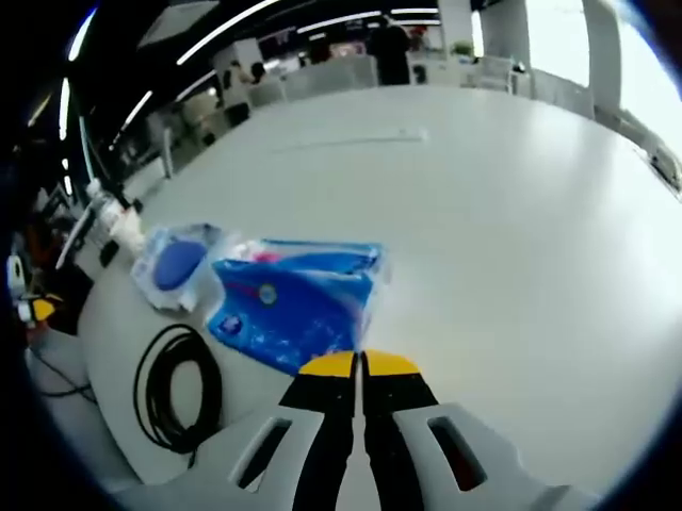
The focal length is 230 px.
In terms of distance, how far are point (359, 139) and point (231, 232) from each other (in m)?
0.249

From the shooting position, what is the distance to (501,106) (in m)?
0.429

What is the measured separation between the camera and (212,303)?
0.178 metres

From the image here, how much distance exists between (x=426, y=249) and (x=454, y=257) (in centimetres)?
2.3

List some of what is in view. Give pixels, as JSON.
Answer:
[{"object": "blue packet", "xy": [293, 299]}]

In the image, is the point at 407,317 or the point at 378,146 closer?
the point at 407,317

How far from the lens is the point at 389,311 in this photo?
14.7cm

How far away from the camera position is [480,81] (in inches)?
73.39

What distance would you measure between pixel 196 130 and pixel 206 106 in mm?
490

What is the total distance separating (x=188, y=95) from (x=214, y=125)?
2.983ft

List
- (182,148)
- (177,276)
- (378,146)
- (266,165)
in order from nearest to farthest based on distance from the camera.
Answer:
(177,276) → (378,146) → (266,165) → (182,148)

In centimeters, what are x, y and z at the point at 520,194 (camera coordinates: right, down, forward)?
(18.9, -6.2, 19.6)

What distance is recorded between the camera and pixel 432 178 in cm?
23.8

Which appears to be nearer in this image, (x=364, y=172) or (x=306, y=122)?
(x=364, y=172)

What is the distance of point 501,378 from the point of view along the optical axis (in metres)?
0.099

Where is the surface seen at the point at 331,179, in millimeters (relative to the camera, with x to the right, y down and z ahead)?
(-25, -88, 273)

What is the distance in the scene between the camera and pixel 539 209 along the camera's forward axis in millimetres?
177

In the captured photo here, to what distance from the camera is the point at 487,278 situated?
0.478 feet
